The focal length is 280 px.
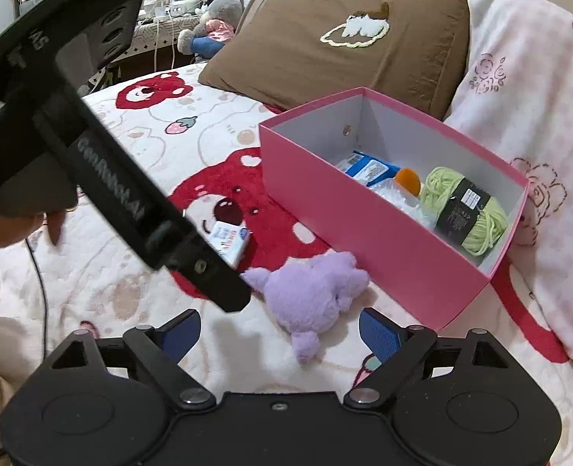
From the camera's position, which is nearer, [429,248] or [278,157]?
[429,248]

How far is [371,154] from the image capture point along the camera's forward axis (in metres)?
0.445

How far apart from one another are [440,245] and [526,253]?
0.703 feet

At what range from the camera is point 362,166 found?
380mm

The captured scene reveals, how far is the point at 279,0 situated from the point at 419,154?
0.618 meters

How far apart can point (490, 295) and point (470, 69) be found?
12.59 inches

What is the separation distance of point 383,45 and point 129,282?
49.9 cm

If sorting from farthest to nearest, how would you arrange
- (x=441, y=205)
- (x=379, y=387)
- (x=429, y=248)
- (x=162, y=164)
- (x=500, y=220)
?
(x=162, y=164) → (x=441, y=205) → (x=500, y=220) → (x=429, y=248) → (x=379, y=387)

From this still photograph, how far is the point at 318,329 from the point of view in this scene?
0.242 meters

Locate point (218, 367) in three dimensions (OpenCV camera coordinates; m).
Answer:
(-0.060, 0.117, 0.227)

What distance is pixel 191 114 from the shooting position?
0.561m

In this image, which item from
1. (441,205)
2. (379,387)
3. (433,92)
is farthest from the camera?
(433,92)

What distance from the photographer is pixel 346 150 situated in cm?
44.3

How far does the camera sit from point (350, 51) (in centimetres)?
42.1

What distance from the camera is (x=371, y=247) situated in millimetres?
267

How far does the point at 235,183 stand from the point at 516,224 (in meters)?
0.348

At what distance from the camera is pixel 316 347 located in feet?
0.772

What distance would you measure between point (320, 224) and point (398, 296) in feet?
0.378

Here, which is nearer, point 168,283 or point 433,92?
point 168,283

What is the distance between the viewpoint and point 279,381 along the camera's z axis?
222 mm

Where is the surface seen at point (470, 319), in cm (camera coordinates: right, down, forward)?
(20.1, 9.1, 25.4)

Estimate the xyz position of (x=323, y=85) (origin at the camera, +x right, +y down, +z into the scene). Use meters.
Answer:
(0.066, -0.264, 0.463)
